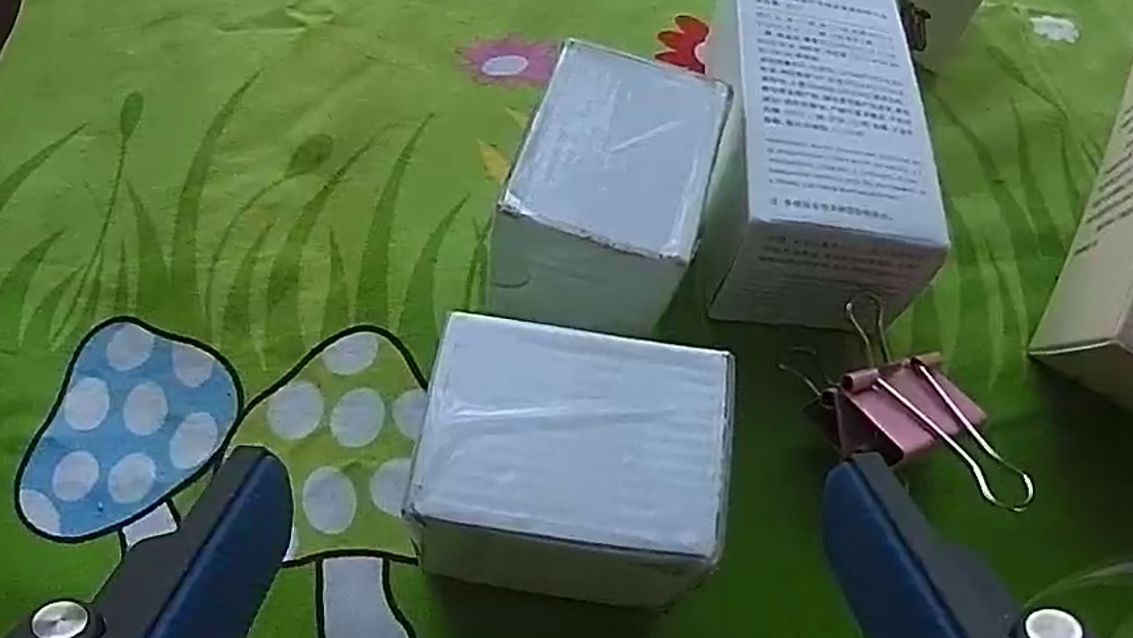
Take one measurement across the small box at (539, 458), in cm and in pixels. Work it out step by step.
True span: about 4.4 cm
Edges: (419, 440), (726, 487)
Span in the image = sqrt((726 - 419)^2 + (487 - 440)^2) = 311 px
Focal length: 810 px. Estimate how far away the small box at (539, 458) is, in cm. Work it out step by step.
Distance from the camera = focal length * true span / span in the image = 810 * 4.4 / 311 = 11.5 cm
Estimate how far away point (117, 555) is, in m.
0.132
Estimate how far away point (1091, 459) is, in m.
0.155
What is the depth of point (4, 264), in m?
0.164
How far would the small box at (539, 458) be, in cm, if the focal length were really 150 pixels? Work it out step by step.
Distance from the camera = focal length * true span / span in the image = 150 * 4.4 / 311 = 2.1 cm
